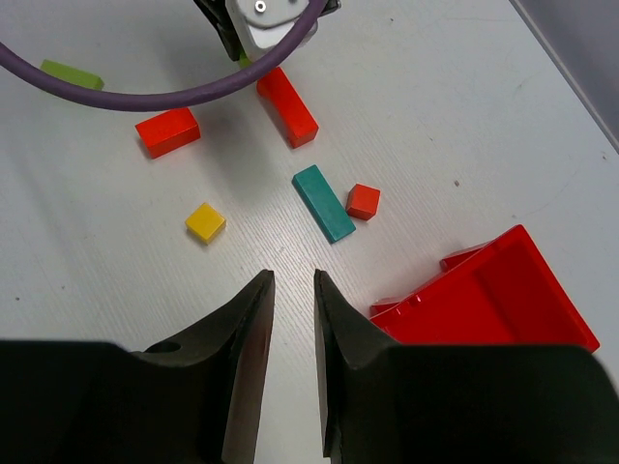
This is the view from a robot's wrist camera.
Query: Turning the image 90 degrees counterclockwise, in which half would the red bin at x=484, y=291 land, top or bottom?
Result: top
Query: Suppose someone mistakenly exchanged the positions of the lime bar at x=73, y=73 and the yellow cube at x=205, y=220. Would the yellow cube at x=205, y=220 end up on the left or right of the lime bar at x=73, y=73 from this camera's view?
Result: left
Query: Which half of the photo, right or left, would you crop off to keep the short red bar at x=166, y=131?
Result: right
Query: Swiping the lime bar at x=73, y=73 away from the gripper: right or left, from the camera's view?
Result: left
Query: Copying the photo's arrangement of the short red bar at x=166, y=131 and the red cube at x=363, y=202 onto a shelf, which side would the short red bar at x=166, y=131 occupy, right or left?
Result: left
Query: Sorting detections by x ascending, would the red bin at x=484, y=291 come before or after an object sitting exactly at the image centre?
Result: after
